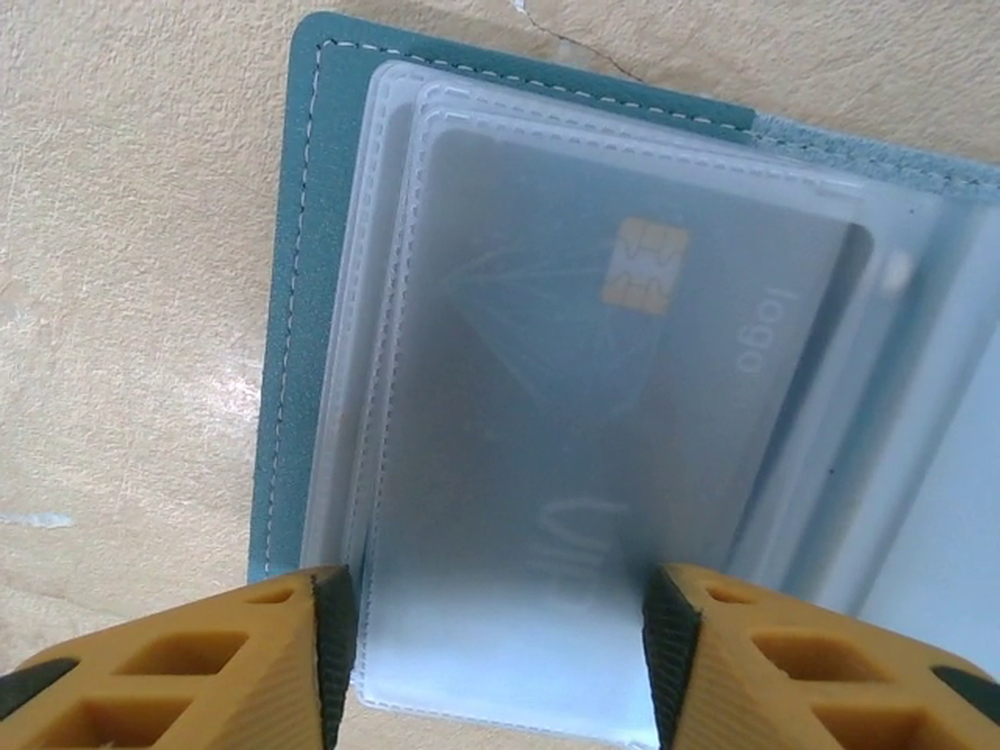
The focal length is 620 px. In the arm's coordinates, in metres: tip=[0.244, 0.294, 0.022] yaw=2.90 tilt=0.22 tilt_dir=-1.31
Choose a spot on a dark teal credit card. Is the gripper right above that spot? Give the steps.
Dark teal credit card: pixel (625, 375)
Going straight down, the gripper lands at: (501, 587)
Gap right in the picture ≈ 0.016 m
Gap up in the picture ≈ 0.034 m
Picture right, in the arm's axes = (cos(yaw), sin(yaw)) = (cos(2.90), sin(2.90)) = (-0.971, 0.239)
Picture up, in the arm's axes = (-sin(yaw), cos(yaw)) = (-0.239, -0.971)
Move = gap right * picture right + gap up * picture up = 0.016 * (-0.971, 0.239) + 0.034 * (-0.239, -0.971) = (-0.024, -0.029) m
Target = tip + move = (0.244, 0.294) + (-0.024, -0.029) = (0.220, 0.265) m
Length of the move = sqrt((-0.024)^2 + (-0.029)^2) = 0.038 m
Lined up (within 0.02 m)? 0.038 >= 0.02, so no
